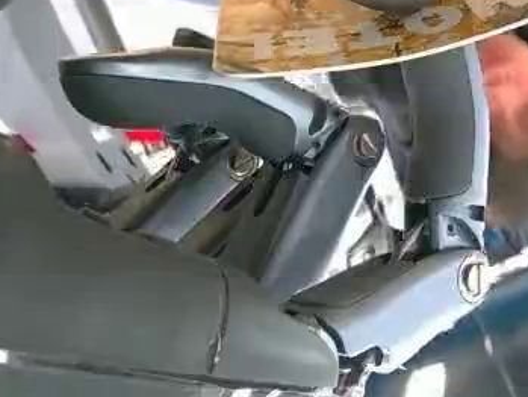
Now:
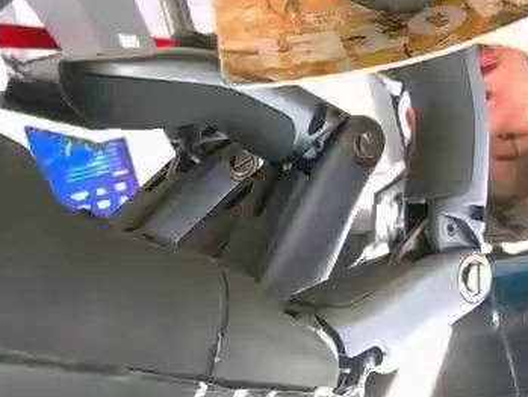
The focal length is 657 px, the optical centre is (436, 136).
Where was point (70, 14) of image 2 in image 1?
[42, 115]
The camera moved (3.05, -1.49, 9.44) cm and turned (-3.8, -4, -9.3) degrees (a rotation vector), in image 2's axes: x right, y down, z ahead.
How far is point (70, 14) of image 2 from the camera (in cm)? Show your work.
Match in image 1: (42, 115)
Lens distortion: small
With the camera's turn undone = (42, 115) rotated by (3.8, 4, 9.3) degrees = (111, 15)
Shift in x = 111 - 70 = 41 px
Pixels from centre = 111 - 436 = -325 px
Depth = (focal length * move right - pixels from centre * move ahead) / shift = (657 * 3.05 - (-325) * 9.44) / 41 = (2003.85 - (-3068)) / 41 = 5071.85 / 41 = 123.7 cm
